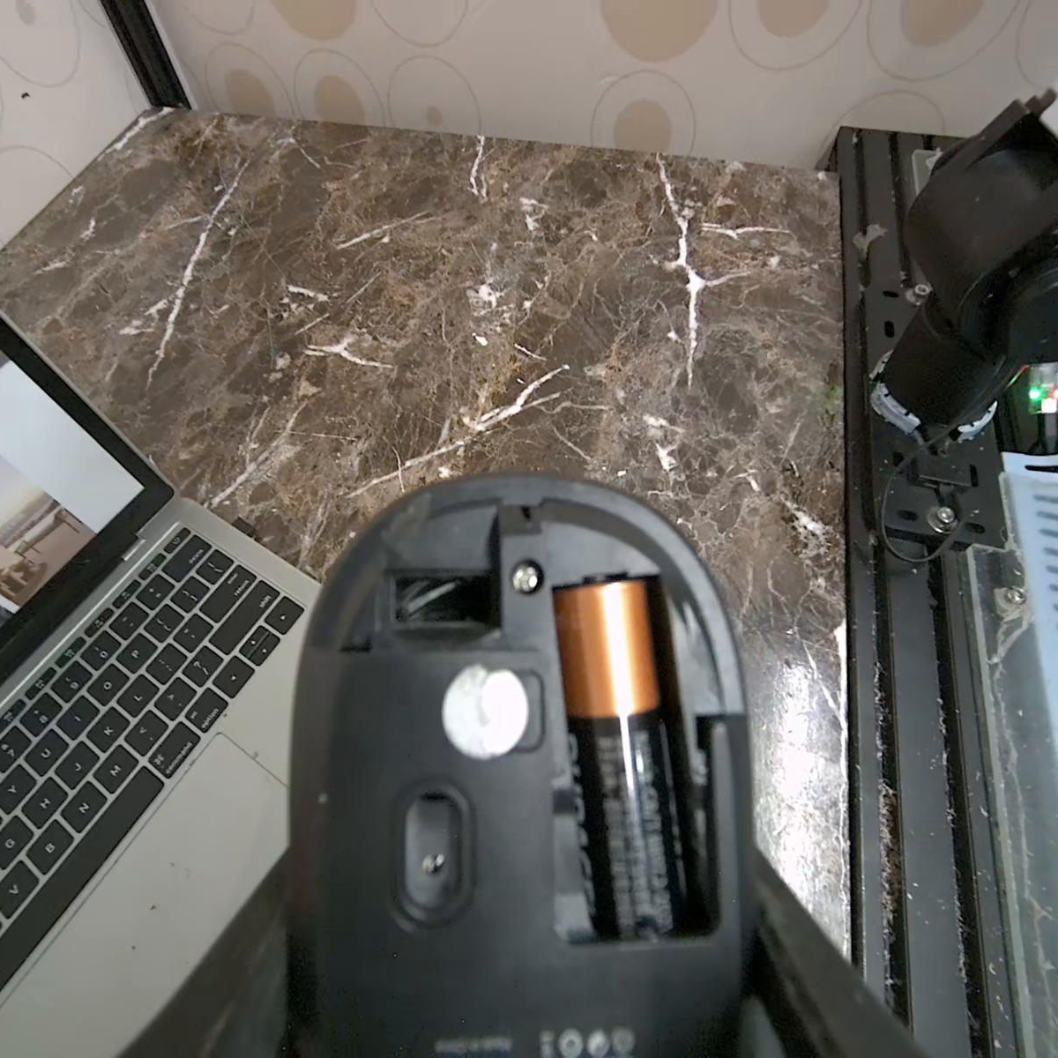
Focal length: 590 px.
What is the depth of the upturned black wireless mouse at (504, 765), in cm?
7.3
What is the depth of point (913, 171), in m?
0.507
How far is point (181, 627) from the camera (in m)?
0.326
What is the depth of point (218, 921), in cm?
25.7
